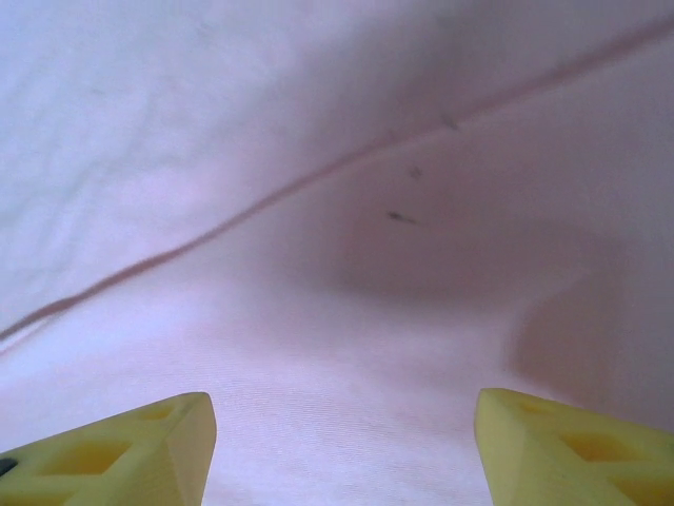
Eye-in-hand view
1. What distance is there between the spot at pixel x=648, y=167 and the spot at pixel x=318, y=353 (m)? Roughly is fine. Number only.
0.10
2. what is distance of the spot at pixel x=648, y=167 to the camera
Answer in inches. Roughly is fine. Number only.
3
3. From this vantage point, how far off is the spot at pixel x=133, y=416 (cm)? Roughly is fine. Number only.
8
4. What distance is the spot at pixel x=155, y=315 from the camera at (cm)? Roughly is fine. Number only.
16
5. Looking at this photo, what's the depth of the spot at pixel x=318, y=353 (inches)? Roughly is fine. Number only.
5
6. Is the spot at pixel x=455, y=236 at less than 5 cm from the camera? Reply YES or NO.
NO
